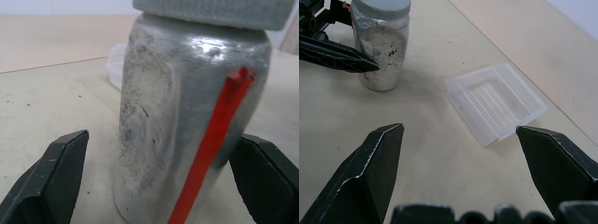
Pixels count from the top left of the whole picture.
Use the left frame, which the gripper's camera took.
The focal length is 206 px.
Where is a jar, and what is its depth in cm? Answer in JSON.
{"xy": [188, 130], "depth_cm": 6.4}
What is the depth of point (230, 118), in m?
0.062
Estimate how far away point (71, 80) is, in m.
0.244
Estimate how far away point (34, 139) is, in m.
0.153
